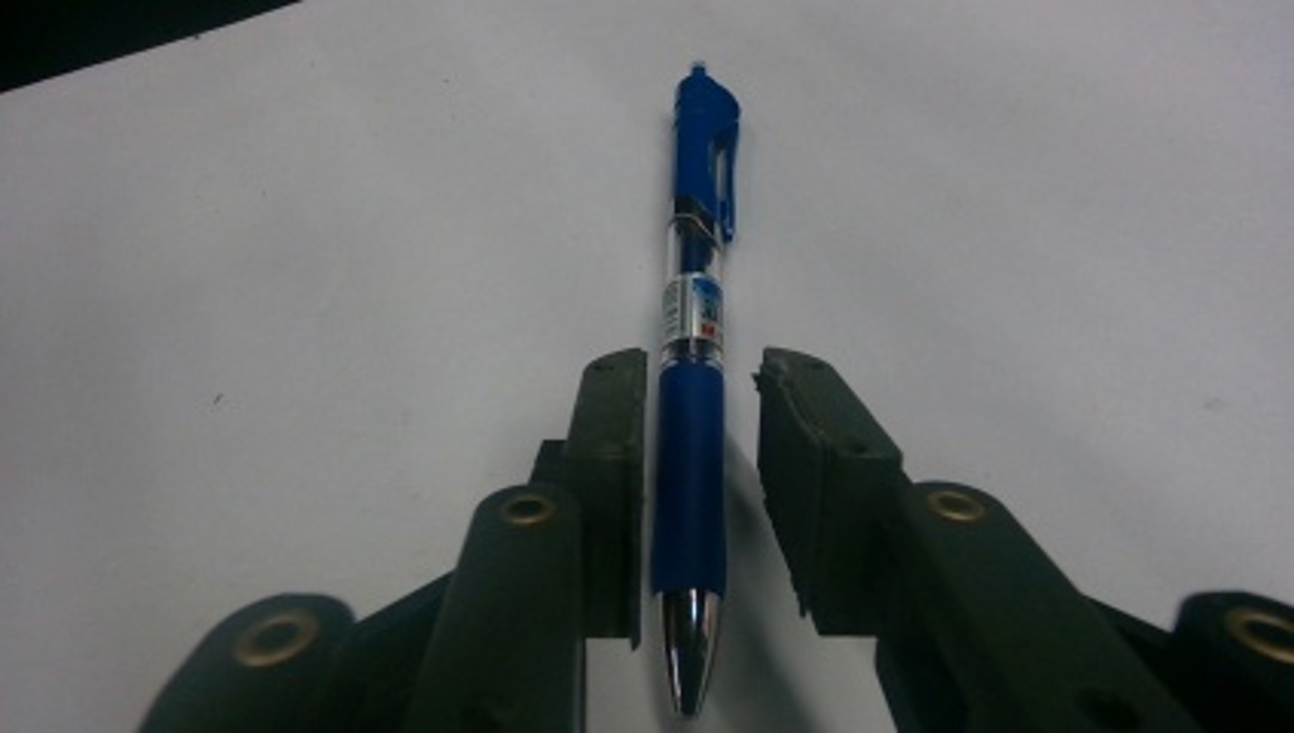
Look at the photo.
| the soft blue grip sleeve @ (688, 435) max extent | 1.3 inches |
